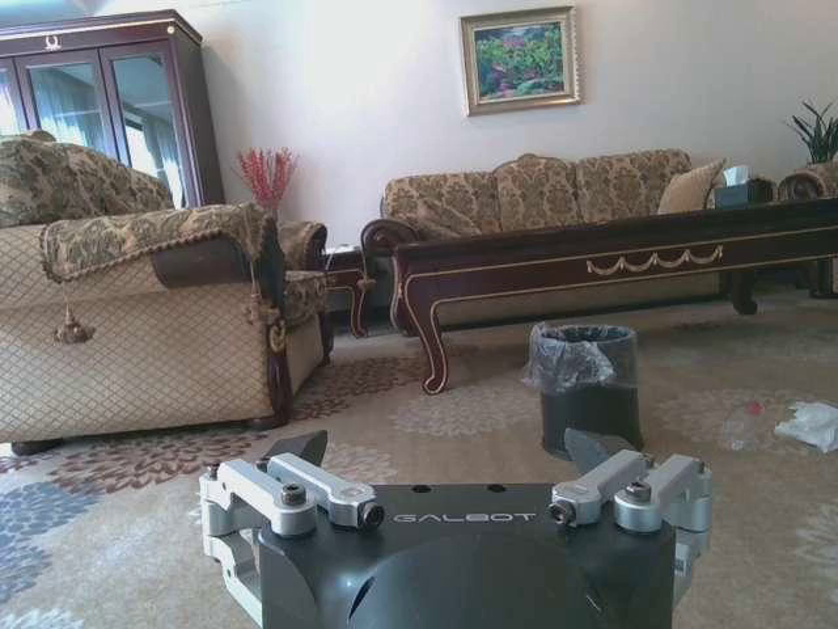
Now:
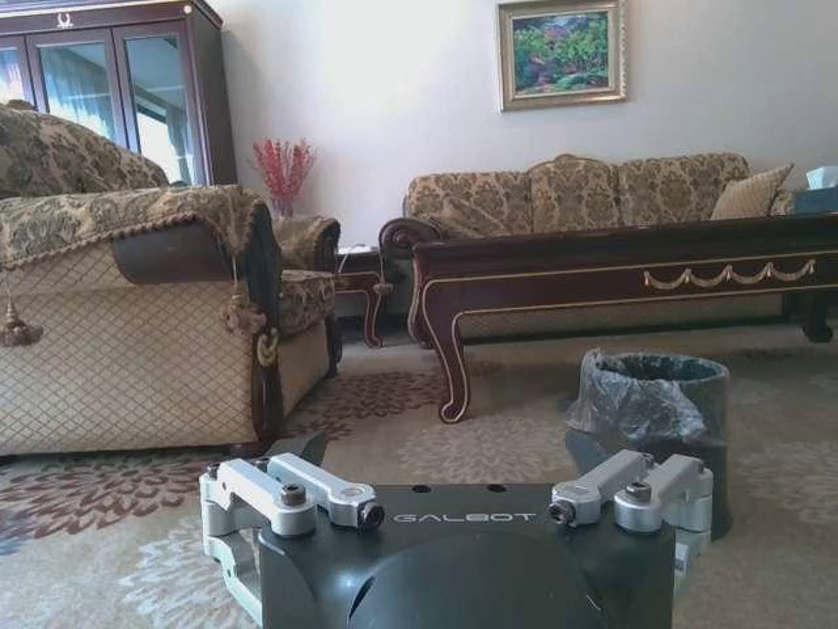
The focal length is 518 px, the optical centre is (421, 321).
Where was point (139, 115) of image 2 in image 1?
[128, 130]
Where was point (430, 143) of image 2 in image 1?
[402, 147]
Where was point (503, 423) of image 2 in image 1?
[476, 392]
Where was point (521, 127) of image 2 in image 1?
[486, 130]
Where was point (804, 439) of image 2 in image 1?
[711, 389]
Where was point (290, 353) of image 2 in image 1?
[293, 342]
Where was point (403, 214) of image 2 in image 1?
[381, 214]
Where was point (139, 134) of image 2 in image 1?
[129, 148]
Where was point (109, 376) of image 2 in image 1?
[146, 367]
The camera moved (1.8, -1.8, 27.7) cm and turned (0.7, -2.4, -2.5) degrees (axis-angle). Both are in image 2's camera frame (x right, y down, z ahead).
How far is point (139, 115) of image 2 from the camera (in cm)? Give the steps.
Same point in image 1: (128, 130)
Lens distortion: small
With the camera's turn undone = (128, 130) rotated by (-0.7, 2.4, 2.5) degrees = (165, 129)
Shift in x = 165 - 139 = 26 px
Pixels from centre = 165 - 421 = -256 px
Depth = (focal length × move right - pixels from centre × move ahead) / shift = (518 × 1.8 - (-256) × 27.7) / 26 = (932.4 - (-7091.2)) / 26 = 8023.6 / 26 = 308.6 cm
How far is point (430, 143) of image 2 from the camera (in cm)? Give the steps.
Same point in image 1: (402, 147)
Lens distortion: small
With the camera's turn undone = (402, 147) rotated by (-0.7, 2.4, 2.5) degrees = (431, 154)
Shift in y = 154 - 143 = 11 px
Pixels from centre = 154 - 321 = -167 px
Depth = (focal length × move down - pixels from centre × move ahead) / shift = (518 × (-1.8) - (-167) × 27.7) / 11 = (-932.4 - (-4625.9)) / 11 = 3693.5 / 11 = 335.8 cm
